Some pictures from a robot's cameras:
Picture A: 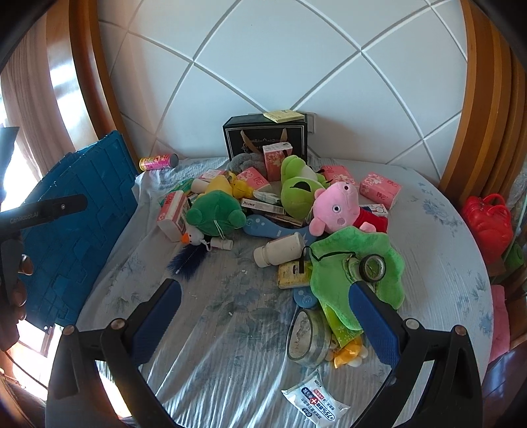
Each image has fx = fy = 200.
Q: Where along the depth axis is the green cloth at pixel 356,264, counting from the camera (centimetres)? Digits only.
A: 35.7
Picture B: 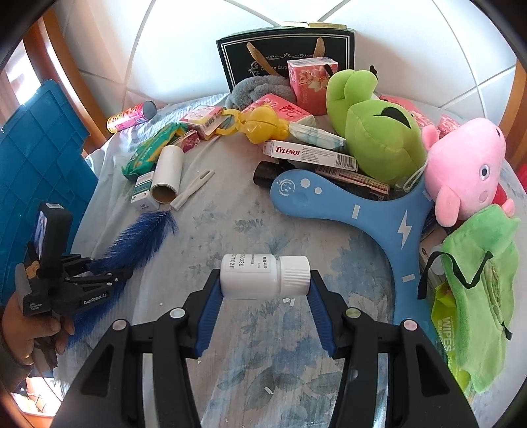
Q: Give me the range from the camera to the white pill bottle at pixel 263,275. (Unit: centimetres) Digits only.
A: 10.8
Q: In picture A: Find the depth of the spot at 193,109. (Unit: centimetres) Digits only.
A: 71.0
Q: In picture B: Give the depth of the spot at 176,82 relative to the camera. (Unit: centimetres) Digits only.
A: 48.4
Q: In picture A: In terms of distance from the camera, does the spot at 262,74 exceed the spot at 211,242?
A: Yes
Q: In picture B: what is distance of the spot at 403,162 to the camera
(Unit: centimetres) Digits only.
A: 17.7
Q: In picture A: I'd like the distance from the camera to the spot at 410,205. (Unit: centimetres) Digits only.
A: 52.7
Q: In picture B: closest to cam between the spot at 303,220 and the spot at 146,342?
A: spot at 146,342
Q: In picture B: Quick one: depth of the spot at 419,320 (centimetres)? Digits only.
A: 14.5
